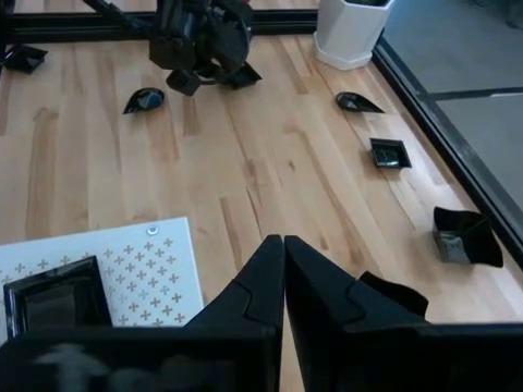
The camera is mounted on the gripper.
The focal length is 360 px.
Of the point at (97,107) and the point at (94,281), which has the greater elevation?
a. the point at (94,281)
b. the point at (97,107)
a
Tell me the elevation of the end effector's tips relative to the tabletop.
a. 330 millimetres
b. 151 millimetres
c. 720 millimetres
a
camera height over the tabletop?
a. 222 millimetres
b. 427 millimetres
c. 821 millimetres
b
